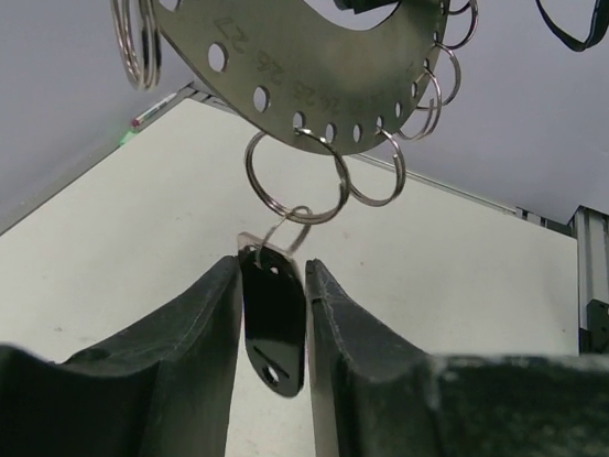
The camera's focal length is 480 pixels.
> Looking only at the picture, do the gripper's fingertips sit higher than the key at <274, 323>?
Yes.
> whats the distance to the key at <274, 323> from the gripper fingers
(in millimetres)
25mm.
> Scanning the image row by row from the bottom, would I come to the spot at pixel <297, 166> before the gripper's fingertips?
No.
